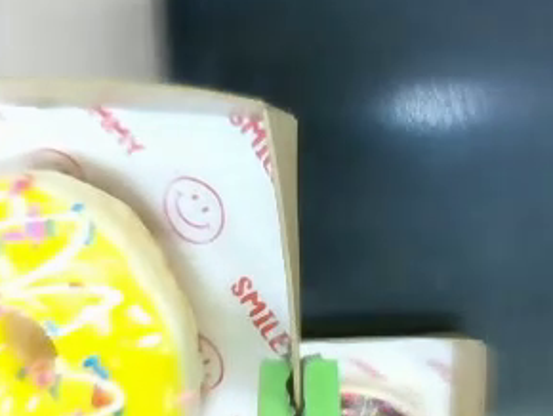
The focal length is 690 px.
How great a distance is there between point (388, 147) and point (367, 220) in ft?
0.135

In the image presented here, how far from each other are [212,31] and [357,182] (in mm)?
111

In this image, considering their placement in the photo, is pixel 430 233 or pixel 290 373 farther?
pixel 430 233

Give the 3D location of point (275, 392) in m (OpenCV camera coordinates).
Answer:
(0.000, 0.036, 0.133)

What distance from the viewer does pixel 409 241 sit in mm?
373

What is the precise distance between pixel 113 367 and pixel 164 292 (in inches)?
0.91

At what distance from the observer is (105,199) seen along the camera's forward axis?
0.498 ft

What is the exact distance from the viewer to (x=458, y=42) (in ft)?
1.129

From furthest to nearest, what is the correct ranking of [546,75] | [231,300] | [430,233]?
1. [430,233]
2. [546,75]
3. [231,300]

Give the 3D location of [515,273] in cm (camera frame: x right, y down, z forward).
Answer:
(13.5, 3.7, 37.4)

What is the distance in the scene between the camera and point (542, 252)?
0.370 m

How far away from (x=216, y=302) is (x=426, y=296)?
244 millimetres

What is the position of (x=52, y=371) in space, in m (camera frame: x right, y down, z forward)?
(-0.055, 0.040, 0.161)

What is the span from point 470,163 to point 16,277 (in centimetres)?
26.5

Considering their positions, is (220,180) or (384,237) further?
(384,237)

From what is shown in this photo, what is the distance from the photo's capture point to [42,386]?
0.164 meters

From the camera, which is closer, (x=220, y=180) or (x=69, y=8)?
(x=220, y=180)

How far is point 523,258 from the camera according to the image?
37.2cm

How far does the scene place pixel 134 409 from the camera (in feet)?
0.517

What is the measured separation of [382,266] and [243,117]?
24.5cm

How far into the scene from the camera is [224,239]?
6.16 inches

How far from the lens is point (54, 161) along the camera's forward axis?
157 mm

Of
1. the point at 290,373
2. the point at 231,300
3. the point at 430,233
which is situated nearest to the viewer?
the point at 290,373
